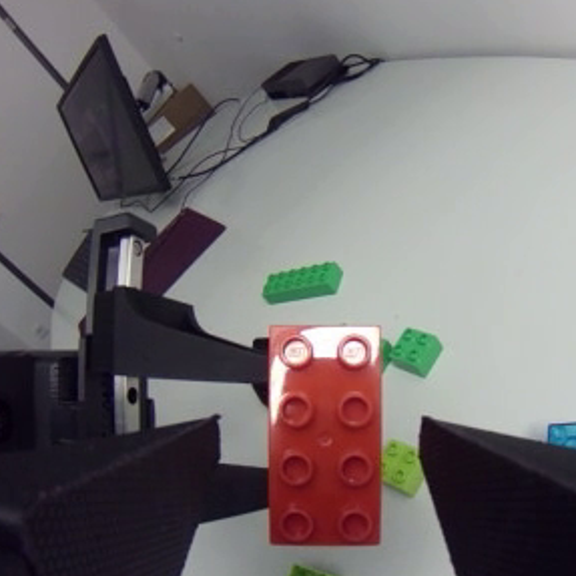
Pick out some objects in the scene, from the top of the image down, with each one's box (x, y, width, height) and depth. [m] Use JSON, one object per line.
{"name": "black computer monitor", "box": [58, 36, 113, 165], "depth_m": 0.949}
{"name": "brown cardboard box", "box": [149, 84, 64, 69], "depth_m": 2.113}
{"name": "green toy brick", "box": [263, 261, 80, 42], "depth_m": 0.488}
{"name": "green toy brick", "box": [391, 329, 51, 48], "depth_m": 0.360}
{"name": "green toy brick", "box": [381, 440, 42, 58], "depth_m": 0.306}

